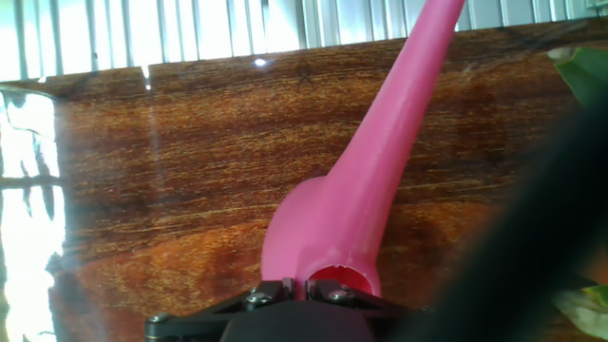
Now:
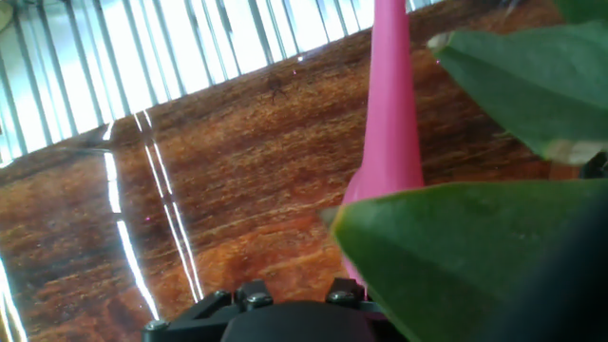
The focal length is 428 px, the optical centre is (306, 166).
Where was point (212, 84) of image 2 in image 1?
[234, 55]
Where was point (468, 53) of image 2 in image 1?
[591, 72]
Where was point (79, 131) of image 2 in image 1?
[65, 72]
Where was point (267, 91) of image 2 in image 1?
[294, 77]
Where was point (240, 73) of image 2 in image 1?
[268, 51]
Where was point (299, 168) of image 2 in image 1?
[313, 165]
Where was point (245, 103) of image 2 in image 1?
[268, 83]
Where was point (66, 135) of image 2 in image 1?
[49, 72]
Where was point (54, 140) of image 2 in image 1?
[31, 75]
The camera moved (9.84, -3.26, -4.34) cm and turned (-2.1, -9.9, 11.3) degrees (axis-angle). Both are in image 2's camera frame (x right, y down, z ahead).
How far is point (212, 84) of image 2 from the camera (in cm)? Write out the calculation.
In image 1: (234, 55)
Lens distortion: small
With the camera's turn undone = (234, 55) rotated by (2.1, 9.9, -11.3) degrees = (286, 49)
Disparity in x = 286 - 212 = 74 px
Pixels from centre = 286 - 306 = -20 px
Depth = (focal length * move right - pixels from centre * move ahead) / disparity = (428 * 9.84 - (-20) * (-4.34)) / 74 = (4211.52 - 86.8) / 74 = 4124.72 / 74 = 55.7 cm
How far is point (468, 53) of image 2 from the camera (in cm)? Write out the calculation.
In image 1: (591, 72)
Lens distortion: small
With the camera's turn undone = (591, 72) rotated by (2.1, 9.9, -11.3) degrees = (686, -30)
Disparity in x = 686 - 468 = 218 px
Pixels from centre = 686 - 306 = 380 px
Depth = (focal length * move right - pixels from centre * move ahead) / disparity = (428 * 9.84 - 380 * (-4.34)) / 218 = (4211.52 - (-1649.2)) / 218 = 5860.72 / 218 = 26.9 cm
